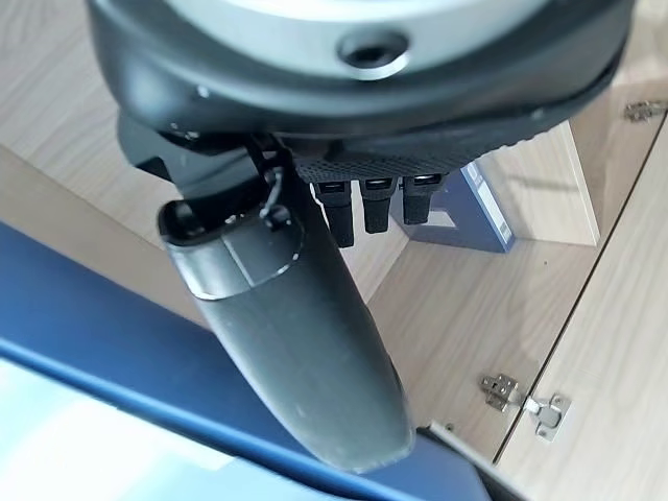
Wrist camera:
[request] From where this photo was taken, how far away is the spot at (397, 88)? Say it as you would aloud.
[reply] Five centimetres.
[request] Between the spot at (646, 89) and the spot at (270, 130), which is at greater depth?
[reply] The spot at (646, 89).
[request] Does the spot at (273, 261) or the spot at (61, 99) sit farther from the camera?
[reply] The spot at (61, 99).
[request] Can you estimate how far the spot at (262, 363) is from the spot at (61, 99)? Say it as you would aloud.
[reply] Forty-eight centimetres.
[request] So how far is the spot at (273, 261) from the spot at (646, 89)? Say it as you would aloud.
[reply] Seventy-six centimetres.
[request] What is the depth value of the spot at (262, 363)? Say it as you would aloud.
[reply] Eight centimetres.
